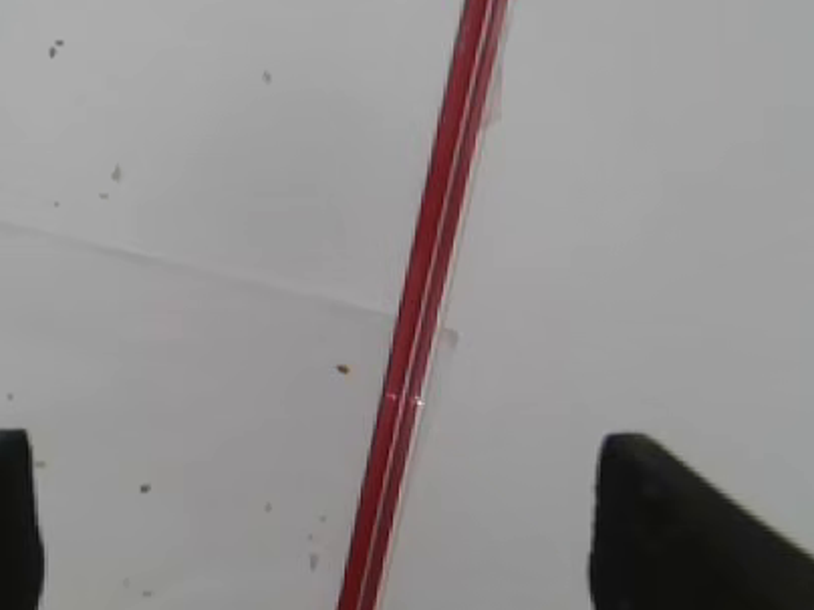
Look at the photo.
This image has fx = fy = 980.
* **lateral move to align with the red strip (centimetres; use signs: + is right):** 4.0
* **Image vertical correction to aim the gripper at the red strip:** up
* **end effector approach offset of the red strip (centimetres):** 14.8
